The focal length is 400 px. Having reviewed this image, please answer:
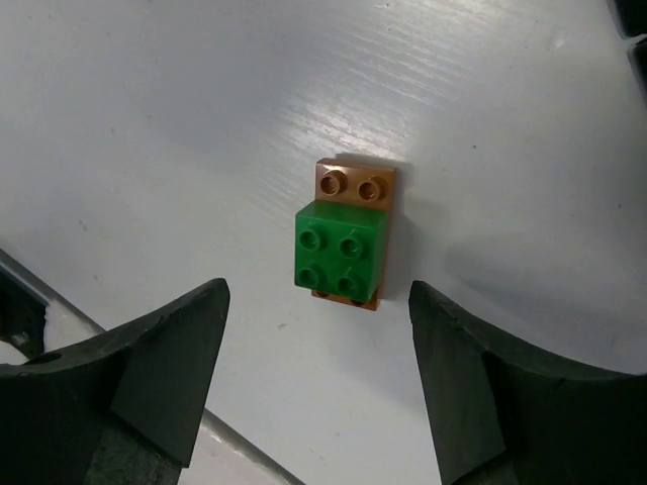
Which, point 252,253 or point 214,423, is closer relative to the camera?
point 252,253

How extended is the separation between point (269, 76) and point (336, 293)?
97 mm

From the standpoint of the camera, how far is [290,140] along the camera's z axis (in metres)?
0.18

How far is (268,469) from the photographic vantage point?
27.0cm

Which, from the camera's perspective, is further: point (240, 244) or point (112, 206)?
point (112, 206)

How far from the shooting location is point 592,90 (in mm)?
122

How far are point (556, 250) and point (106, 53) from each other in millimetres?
234

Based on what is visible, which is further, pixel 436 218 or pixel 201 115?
pixel 201 115

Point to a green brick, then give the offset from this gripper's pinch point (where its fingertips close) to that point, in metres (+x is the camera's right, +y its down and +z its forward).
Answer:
[341, 253], offset (0.009, -0.014, 0.004)

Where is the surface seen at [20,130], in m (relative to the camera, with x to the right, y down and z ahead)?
(-0.212, -0.075, 0.268)

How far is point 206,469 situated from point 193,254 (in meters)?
0.18

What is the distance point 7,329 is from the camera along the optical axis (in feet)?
1.19

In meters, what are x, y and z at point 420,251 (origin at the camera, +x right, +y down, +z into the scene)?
(0.037, 0.004, 0.167)

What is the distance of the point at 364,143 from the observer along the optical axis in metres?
0.16

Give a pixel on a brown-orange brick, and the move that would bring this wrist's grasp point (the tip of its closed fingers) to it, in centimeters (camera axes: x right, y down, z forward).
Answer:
[353, 182], offset (1.4, -4.2, 1.3)

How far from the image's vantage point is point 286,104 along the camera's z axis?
0.560ft

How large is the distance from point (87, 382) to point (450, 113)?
133 mm

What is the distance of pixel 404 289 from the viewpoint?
0.18 meters

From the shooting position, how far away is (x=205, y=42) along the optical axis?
178 mm
